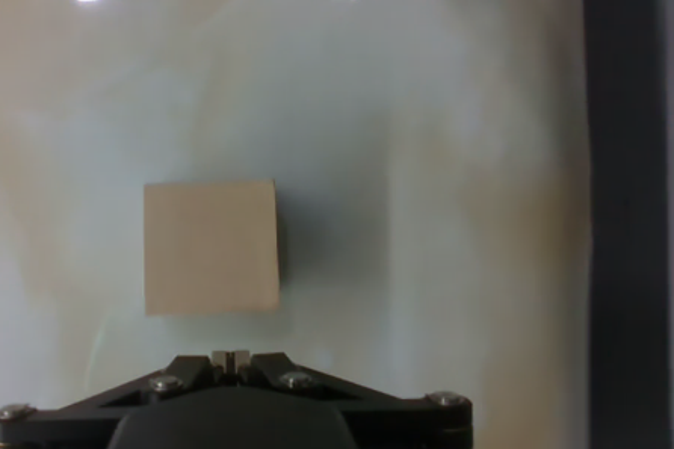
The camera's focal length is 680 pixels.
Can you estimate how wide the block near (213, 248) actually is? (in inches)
~2.4 inches
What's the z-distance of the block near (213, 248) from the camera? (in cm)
~30.0 centimetres
